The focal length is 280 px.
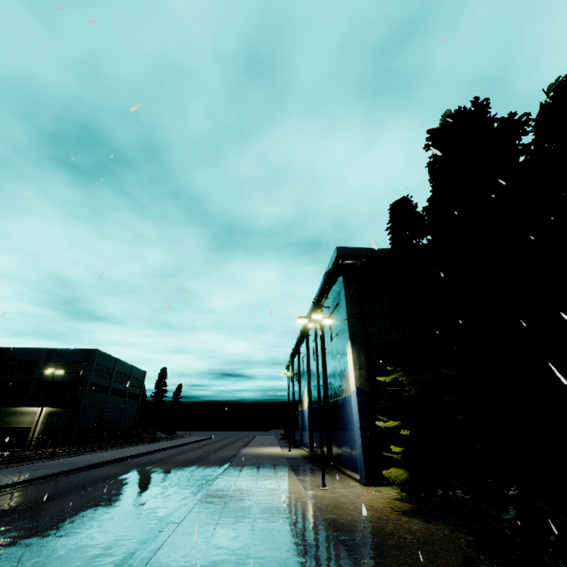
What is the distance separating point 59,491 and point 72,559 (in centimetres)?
1114

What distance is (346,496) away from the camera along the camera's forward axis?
1398 centimetres

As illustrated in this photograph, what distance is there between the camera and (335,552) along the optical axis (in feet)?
24.6

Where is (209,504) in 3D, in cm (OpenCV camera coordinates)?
(-314, 938, 1203)

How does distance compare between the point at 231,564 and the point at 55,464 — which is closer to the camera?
the point at 231,564

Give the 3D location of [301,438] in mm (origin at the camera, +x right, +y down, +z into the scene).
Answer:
(2789, 23874, 43531)

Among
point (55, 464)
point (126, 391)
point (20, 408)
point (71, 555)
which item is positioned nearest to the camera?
point (71, 555)

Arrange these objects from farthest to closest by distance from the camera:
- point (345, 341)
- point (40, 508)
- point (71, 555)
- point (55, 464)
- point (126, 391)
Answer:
point (126, 391) → point (55, 464) → point (345, 341) → point (40, 508) → point (71, 555)

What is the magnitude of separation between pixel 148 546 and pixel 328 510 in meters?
6.87

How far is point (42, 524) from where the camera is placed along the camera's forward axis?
10.5 meters

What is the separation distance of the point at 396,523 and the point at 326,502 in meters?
3.66

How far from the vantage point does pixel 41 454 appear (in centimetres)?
3016

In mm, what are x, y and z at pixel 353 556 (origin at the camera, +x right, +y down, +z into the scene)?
(1889, 7332, 7605)

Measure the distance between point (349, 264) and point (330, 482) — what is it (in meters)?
14.5

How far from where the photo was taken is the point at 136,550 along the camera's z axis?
8.30 m

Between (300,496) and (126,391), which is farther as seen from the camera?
(126,391)

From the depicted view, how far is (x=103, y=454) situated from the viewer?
31828 millimetres

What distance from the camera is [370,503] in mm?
12695

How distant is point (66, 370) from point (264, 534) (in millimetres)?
55050

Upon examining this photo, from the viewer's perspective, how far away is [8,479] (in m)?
17.6

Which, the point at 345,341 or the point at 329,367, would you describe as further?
the point at 329,367

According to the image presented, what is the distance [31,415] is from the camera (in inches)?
1523

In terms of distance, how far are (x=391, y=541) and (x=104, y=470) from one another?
77.7 ft
